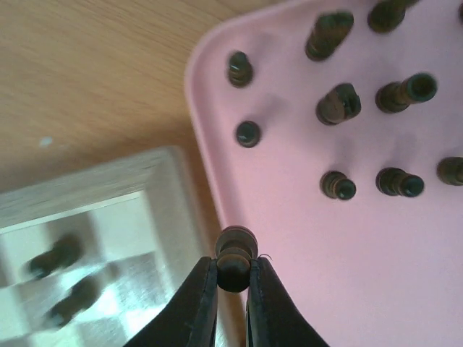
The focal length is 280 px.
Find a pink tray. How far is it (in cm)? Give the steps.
Position in the image: (369, 265)
Opposite edges: (207, 173), (435, 173)
Size in the image = 435 - 207 = 228 px
Actual size: about 12.8 cm
Distance = focal length * actual size / size in the image = 280 * 12.8 / 228 = 15.7 cm
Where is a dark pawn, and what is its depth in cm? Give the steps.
Position in the image: (394, 182)
Opposite edges: (376, 180), (424, 184)
Size in the image = sqrt((424 - 376)^2 + (184 - 180)^2) = 48 px
Actual size: about 2.5 cm
Distance = focal length * actual size / size in the image = 280 * 2.5 / 48 = 14.6 cm
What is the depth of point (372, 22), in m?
0.150
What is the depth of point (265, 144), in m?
0.166
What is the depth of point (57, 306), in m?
0.137
